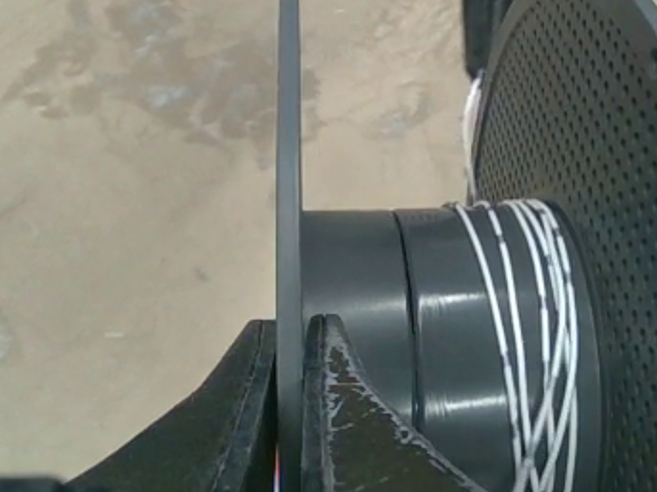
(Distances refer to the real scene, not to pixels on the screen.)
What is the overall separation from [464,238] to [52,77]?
0.35 m

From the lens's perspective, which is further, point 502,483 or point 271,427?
point 502,483

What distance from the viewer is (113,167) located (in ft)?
1.49

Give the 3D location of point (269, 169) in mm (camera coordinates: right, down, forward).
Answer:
(-33, -44, 463)

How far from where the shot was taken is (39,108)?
45.8cm

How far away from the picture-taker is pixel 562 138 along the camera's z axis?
0.606 feet

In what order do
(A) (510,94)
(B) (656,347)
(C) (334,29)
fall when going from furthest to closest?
(C) (334,29) → (A) (510,94) → (B) (656,347)

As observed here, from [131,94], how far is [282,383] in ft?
1.27

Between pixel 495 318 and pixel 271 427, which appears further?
pixel 495 318

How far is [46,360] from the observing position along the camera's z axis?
1.370 ft

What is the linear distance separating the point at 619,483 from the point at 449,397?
0.04m

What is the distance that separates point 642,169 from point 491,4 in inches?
5.74

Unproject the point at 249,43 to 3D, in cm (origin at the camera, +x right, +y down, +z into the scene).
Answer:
(-4.7, -12.2, 48.7)

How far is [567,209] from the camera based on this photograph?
0.597 ft

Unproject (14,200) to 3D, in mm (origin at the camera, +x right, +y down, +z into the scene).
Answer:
(-167, -25, 440)

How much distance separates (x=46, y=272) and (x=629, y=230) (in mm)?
341

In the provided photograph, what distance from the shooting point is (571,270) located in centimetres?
17.4

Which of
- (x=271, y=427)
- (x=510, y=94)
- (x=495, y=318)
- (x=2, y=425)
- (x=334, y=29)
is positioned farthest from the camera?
(x=334, y=29)

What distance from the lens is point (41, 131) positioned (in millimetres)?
454

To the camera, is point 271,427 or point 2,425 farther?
point 2,425

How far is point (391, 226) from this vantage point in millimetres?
181

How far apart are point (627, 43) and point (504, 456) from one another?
0.09m

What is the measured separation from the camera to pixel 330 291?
16.7 centimetres
